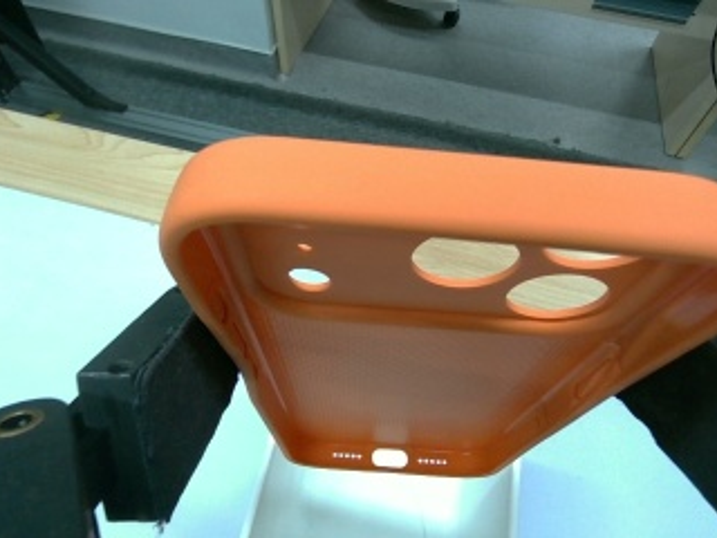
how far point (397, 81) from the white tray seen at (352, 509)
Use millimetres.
~1404 millimetres

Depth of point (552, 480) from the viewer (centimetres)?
Close to 26.8 centimetres.

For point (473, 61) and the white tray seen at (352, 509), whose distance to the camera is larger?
Looks like point (473, 61).

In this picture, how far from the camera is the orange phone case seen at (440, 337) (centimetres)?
About 8.5 centimetres from the camera.

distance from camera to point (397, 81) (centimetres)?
About 147.0 centimetres.

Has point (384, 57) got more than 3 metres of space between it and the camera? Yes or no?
no

